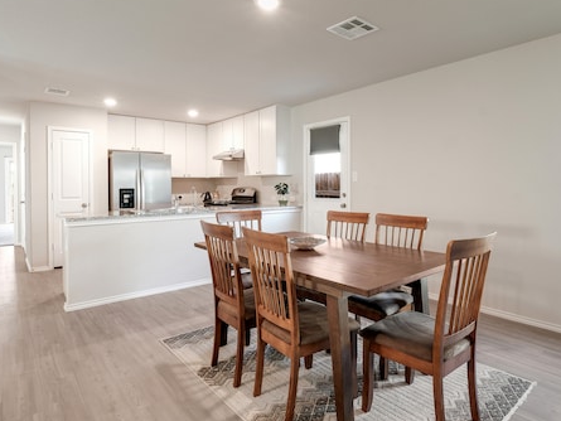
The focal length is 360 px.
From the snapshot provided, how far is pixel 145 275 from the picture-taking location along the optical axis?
416 cm

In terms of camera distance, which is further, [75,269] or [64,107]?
[64,107]

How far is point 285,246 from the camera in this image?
176 centimetres

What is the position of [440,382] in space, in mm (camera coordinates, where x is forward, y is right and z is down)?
(1621, 723, 769)

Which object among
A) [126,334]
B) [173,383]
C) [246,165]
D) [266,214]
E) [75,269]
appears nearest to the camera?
[173,383]

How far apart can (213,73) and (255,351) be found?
9.06 ft

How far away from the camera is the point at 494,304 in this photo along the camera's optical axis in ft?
10.6

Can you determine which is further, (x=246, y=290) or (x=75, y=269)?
(x=75, y=269)

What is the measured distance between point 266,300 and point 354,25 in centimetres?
206

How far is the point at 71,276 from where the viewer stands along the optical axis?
147 inches

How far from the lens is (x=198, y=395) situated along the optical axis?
7.28 feet

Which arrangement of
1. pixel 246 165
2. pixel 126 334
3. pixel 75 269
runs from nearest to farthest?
pixel 126 334 → pixel 75 269 → pixel 246 165

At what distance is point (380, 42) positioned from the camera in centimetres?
291

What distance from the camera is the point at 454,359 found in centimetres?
170

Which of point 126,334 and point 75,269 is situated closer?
point 126,334

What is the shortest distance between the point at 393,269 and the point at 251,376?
117 cm

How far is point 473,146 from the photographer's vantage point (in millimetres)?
3267

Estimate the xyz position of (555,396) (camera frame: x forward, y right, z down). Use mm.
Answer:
(2014, 1569, 1056)

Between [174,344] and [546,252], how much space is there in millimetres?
3062

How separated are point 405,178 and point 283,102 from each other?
2.22 m

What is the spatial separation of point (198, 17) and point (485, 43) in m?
2.35

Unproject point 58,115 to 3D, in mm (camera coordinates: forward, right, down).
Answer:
(5361, -3158, -1380)

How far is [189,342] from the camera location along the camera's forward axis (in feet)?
9.62
